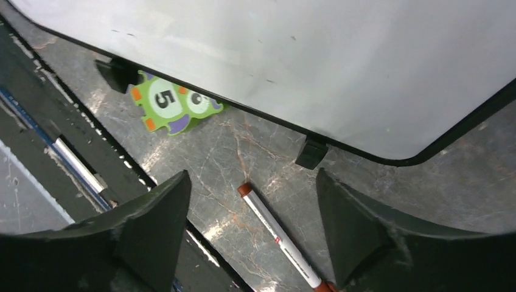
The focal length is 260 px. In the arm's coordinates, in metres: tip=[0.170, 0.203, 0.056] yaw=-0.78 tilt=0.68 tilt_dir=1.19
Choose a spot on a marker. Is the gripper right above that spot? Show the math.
Marker: pixel (291, 247)
Going straight down, the gripper lands at: (275, 152)
Error right in the picture ~ 0.016 m
Error up in the picture ~ -0.074 m
Picture right, in the arm's axes = (cos(yaw), sin(yaw)) = (cos(-0.78), sin(-0.78)) = (0.711, -0.703)
Picture up, in the arm's axes = (-sin(yaw), cos(yaw)) = (0.703, 0.711)
Move = error right * picture right + error up * picture up = 0.016 * (0.711, -0.703) + (-0.074) * (0.703, 0.711) = (-0.041, -0.064) m
Target = tip + move = (0.170, 0.203) + (-0.041, -0.064) = (0.129, 0.139) m
Distance to move = sqrt((-0.041)**2 + (-0.064)**2) = 0.076 m
Lined up (within 0.02 m)? 0.076 >= 0.02, so no
